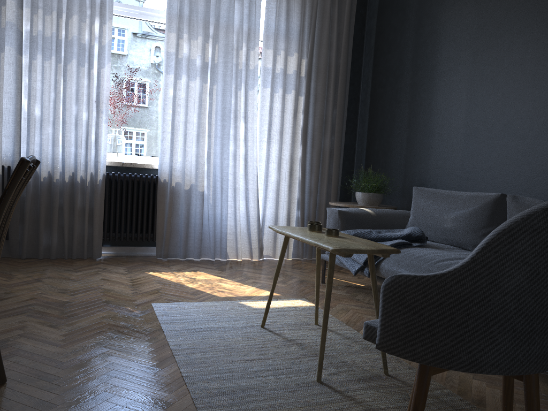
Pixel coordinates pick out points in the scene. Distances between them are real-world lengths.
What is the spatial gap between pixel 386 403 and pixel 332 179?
3190 millimetres

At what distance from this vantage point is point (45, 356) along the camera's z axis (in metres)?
1.96

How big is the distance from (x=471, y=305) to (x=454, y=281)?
69 mm

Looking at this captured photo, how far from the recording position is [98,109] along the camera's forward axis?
3.91 metres

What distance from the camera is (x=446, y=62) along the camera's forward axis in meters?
3.80

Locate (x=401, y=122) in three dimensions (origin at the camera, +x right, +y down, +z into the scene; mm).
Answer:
(1161, -829, 4333)

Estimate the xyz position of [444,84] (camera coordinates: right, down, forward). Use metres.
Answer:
(1.37, -1.04, 3.82)

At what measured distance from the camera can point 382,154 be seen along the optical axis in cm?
459

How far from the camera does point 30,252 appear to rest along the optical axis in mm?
3874

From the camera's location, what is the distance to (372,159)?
475cm

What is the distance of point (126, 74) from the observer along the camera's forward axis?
13.5ft

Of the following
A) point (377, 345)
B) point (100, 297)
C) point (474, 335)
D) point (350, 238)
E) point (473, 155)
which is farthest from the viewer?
point (473, 155)

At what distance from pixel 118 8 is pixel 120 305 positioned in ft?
9.42

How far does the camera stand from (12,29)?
3698 mm

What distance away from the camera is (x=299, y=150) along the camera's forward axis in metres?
4.59

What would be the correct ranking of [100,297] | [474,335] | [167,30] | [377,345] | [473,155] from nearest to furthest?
[474,335], [377,345], [100,297], [473,155], [167,30]

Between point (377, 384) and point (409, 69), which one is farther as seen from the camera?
point (409, 69)

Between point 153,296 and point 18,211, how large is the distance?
62.9 inches

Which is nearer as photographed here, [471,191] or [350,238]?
[350,238]

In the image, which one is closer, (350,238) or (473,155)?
(350,238)

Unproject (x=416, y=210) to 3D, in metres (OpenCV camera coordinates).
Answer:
(1.05, -0.02, 3.48)

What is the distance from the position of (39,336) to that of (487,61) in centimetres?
332

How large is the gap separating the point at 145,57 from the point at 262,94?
1140mm
